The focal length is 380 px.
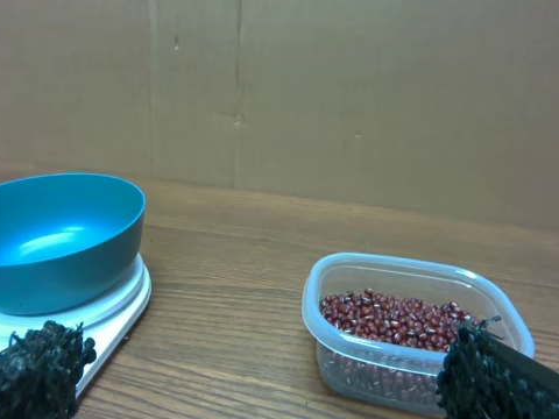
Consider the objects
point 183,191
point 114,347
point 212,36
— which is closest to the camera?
point 114,347

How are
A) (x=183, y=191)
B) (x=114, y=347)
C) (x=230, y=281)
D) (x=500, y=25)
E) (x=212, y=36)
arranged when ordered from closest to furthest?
1. (x=114, y=347)
2. (x=230, y=281)
3. (x=500, y=25)
4. (x=212, y=36)
5. (x=183, y=191)

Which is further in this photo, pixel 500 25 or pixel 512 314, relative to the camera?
pixel 500 25

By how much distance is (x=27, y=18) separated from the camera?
0.583m

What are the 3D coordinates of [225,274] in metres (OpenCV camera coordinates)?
(-0.061, 0.072, 0.422)

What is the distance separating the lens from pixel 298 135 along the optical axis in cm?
59.1

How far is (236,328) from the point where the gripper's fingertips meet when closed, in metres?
0.268

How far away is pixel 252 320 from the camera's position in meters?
0.360

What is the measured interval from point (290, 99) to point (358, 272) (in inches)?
12.80

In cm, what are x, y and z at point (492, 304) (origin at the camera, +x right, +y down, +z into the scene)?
(16.9, 7.5, 30.4)

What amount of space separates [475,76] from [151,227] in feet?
1.597

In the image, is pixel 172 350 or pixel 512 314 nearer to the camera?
pixel 512 314

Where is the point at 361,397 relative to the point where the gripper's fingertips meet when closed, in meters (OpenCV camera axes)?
(0.065, 0.107, 0.190)

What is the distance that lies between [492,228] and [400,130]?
0.201 meters

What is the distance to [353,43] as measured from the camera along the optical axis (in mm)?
528

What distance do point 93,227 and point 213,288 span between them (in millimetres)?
143

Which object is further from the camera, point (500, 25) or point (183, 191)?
point (183, 191)

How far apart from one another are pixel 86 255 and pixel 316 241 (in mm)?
297

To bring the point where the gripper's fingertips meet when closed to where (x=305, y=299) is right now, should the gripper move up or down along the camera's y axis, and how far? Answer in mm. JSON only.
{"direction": "down", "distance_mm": 35}

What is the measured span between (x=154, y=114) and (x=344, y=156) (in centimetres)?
31.6

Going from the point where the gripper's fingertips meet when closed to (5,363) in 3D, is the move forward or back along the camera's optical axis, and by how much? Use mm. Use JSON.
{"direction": "back", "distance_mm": 28}

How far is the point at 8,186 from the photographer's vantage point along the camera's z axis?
0.358 meters

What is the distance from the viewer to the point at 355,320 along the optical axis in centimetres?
30.7

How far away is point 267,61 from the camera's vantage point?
55.5cm

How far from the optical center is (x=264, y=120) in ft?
1.935

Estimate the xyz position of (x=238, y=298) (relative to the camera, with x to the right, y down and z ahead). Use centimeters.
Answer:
(-4.3, 9.1, 38.7)

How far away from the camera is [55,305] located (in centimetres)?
28.4
